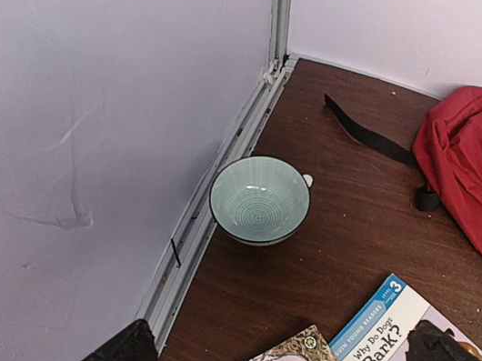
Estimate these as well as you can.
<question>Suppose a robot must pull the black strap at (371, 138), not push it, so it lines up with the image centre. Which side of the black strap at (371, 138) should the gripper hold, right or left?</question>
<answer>left</answer>
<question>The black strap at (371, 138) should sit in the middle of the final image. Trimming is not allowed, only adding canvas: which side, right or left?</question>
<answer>right</answer>
